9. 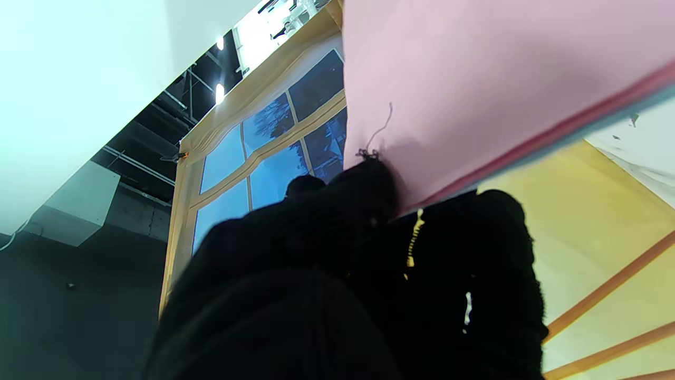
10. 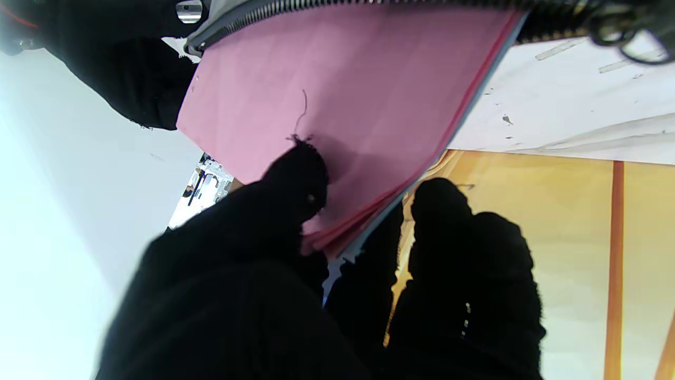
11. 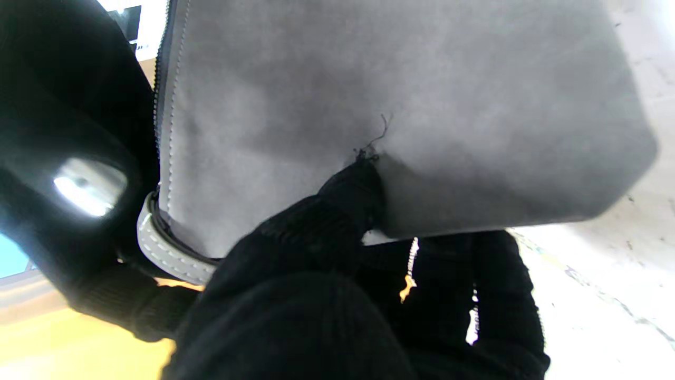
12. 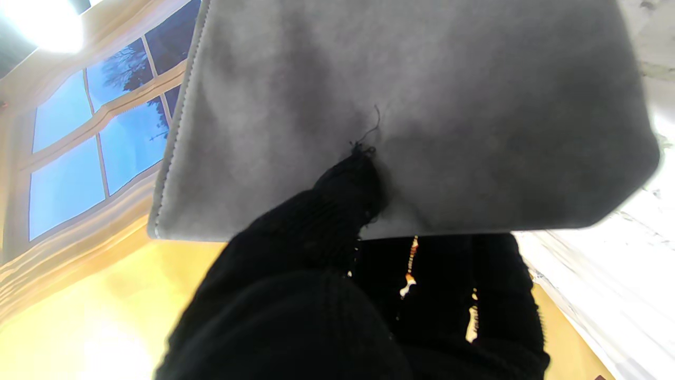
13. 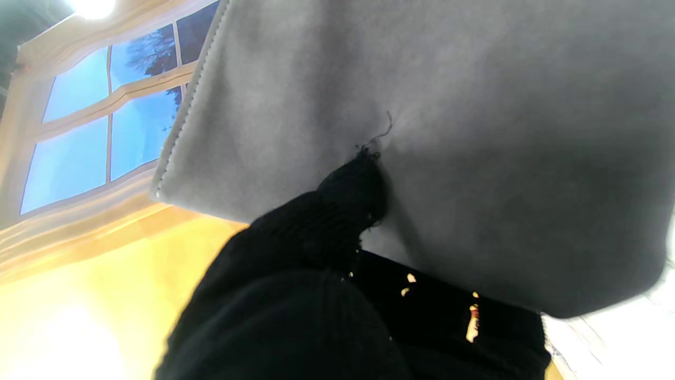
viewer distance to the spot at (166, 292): 51 centimetres.
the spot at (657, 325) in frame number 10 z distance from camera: 29 centimetres.
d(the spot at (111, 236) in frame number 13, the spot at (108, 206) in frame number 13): 7 centimetres.
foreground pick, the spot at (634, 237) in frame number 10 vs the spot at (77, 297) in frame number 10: The spot at (634, 237) in frame number 10.
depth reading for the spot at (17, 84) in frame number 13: 84 centimetres.
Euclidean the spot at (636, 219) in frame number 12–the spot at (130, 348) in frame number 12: 74 centimetres.
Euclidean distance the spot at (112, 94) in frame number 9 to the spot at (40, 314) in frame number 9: 182 centimetres.
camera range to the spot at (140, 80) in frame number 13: 76 centimetres.
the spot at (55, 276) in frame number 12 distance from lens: 61 centimetres.
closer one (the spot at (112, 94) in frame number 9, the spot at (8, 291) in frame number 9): The spot at (112, 94) in frame number 9.
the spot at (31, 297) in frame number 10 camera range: 90 centimetres.
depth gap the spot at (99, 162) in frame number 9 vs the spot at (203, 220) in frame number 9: 175 centimetres.
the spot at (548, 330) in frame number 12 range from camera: 46 centimetres.
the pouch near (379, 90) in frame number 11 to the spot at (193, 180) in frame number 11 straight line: 9 centimetres.
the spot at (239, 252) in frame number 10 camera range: 7 centimetres.
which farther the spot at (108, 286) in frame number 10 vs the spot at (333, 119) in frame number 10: The spot at (108, 286) in frame number 10.
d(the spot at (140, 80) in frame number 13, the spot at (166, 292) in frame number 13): 58 centimetres.
